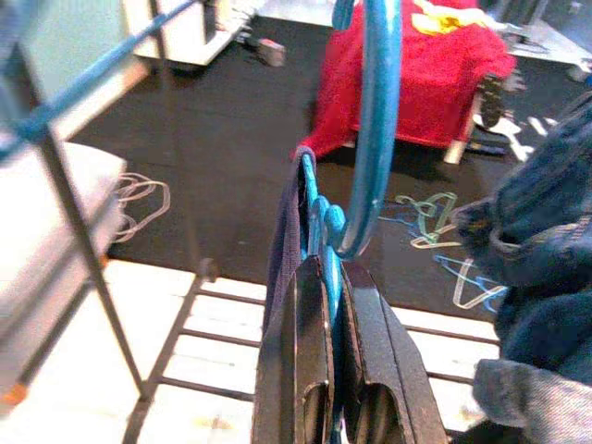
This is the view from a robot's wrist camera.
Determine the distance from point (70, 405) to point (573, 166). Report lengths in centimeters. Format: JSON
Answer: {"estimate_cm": 97.6}
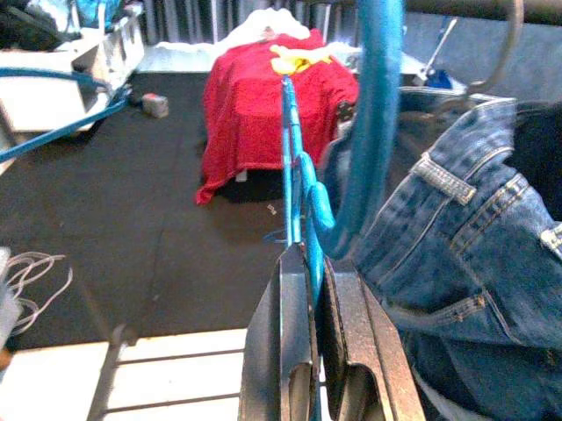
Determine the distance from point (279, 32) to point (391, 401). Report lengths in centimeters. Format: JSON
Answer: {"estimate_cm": 187.8}
